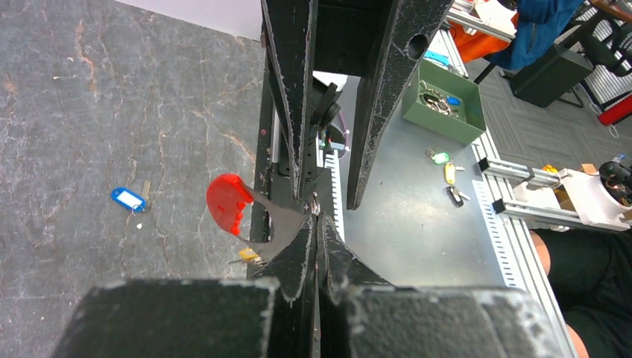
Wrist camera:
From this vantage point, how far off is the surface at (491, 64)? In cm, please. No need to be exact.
161 centimetres

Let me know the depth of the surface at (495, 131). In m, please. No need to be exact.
2.37 metres

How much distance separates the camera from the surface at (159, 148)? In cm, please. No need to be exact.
50 centimetres

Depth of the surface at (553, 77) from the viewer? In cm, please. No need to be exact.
265 centimetres

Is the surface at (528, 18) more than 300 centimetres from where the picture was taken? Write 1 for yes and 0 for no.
0

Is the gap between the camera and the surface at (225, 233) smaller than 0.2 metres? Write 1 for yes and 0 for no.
0

